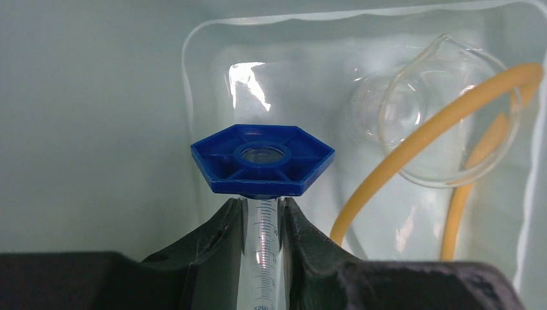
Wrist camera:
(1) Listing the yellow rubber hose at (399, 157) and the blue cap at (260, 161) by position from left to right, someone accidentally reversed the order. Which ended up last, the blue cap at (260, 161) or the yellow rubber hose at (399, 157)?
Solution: the blue cap
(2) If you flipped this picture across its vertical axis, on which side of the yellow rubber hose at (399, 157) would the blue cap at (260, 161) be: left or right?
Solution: right
